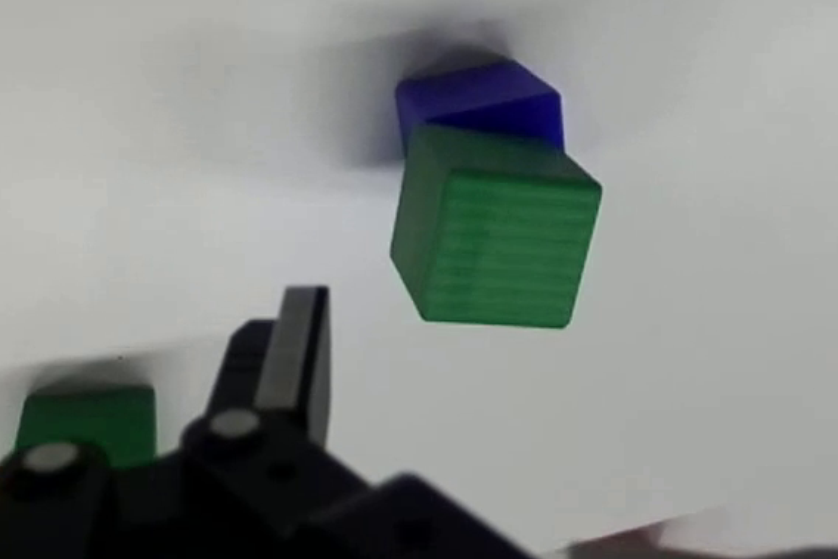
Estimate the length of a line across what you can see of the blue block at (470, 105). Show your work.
Physical span ≈ 5.8 cm
Edge pixels: (397, 105), (561, 105)
Apparent span = 561 - 397 = 164 px
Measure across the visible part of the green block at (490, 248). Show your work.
Physical span ≈ 5.8 cm
Edge pixels: (479, 322), (509, 138)
Apparent span = sqrt((509 - 479)^2 + (322 - 138)^2) = 186 px
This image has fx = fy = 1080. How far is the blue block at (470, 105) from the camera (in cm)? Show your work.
Distance from the camera = focal length * physical span / apparent span = 1080 * 5.8 / 164 = 38.2 cm
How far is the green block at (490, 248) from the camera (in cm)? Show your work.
Distance from the camera = focal length * physical span / apparent span = 1080 * 5.8 / 186 = 33.7 cm
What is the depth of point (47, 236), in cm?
38.8
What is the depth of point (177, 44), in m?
0.374
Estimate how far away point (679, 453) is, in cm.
49.1
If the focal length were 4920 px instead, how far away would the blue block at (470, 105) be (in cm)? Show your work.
Distance from the camera = focal length * physical span / apparent span = 4920 * 5.8 / 164 = 174.0 cm
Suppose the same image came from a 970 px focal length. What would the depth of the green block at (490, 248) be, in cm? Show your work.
Distance from the camera = focal length * physical span / apparent span = 970 * 5.8 / 186 = 30.2 cm
